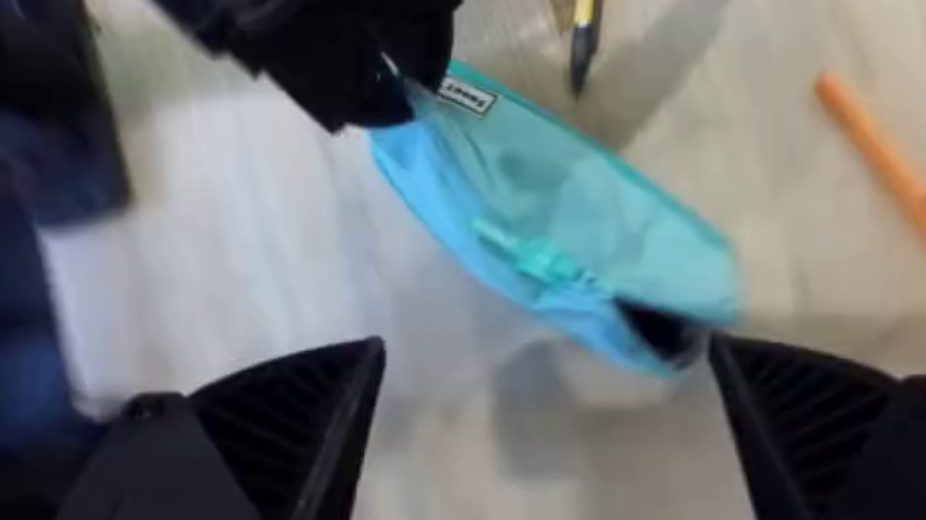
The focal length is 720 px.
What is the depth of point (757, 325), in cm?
39.5
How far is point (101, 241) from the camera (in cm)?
46.4
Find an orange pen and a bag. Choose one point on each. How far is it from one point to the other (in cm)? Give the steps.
Orange pen: pixel (921, 201), depth ≈ 37.3 cm
Bag: pixel (572, 235), depth ≈ 33.6 cm
Offset across the image ≈ 18.3 cm
Depth offset = 37.3 - 33.6 = 3.7 cm
Total distance = √(offset across the image² + depth offset²) = √(18.3² + 3.7²) = 18.7 cm
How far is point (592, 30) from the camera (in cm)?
40.2
